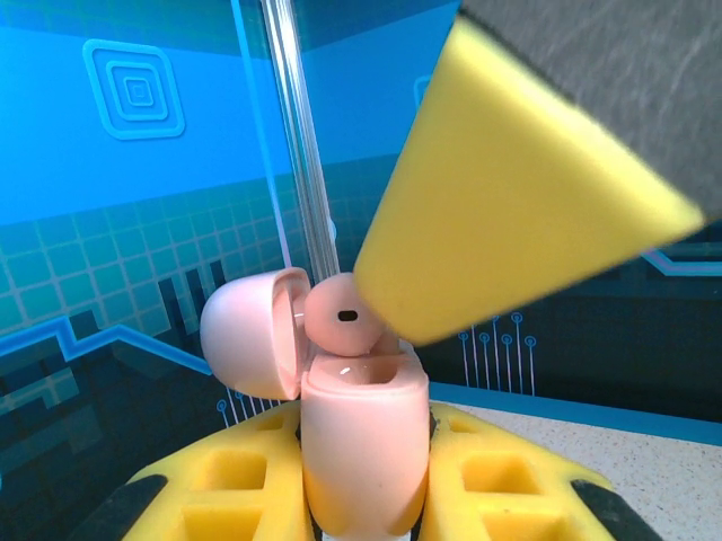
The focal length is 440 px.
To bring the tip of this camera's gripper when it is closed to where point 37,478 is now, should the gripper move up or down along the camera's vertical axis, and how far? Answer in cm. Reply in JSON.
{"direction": "down", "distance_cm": 18.5}

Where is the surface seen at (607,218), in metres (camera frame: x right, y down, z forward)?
(0.026, -0.005, 0.046)

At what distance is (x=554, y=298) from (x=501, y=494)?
0.645 m

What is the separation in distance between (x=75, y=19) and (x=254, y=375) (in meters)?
0.604

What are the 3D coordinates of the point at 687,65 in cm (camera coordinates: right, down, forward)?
(3.5, -2.2, 4.6)

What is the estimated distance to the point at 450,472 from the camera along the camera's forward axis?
0.222 feet

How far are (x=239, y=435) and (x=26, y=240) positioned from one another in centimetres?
50.2

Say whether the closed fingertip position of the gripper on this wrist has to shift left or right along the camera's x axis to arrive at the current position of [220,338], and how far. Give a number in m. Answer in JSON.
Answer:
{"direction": "left", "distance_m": 0.023}

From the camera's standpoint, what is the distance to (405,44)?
0.653 metres

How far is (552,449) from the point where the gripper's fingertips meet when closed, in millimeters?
581

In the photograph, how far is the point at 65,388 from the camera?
0.481 meters

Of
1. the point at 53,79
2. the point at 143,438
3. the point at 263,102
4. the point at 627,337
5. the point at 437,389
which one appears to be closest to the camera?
the point at 53,79

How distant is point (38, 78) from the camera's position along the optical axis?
0.463 metres

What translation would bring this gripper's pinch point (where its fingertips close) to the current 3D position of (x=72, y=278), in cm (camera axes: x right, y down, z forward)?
(-32.5, -2.4, 39.5)

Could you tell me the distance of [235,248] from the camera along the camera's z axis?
682 mm

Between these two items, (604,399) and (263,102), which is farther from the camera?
(263,102)

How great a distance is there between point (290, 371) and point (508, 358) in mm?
706

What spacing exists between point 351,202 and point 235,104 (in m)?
0.249

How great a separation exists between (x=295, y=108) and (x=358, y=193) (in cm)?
18.1

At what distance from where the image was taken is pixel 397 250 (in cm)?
5.8

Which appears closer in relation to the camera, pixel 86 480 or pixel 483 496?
pixel 483 496

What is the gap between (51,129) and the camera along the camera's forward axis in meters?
0.472

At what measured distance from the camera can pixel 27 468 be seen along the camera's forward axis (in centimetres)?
44.9

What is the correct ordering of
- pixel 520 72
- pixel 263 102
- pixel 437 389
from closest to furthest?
pixel 520 72 → pixel 263 102 → pixel 437 389

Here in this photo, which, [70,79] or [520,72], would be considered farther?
[70,79]

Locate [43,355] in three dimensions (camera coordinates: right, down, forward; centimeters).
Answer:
(-33.8, 9.1, 46.3)

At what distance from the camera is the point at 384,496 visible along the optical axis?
6.3 centimetres
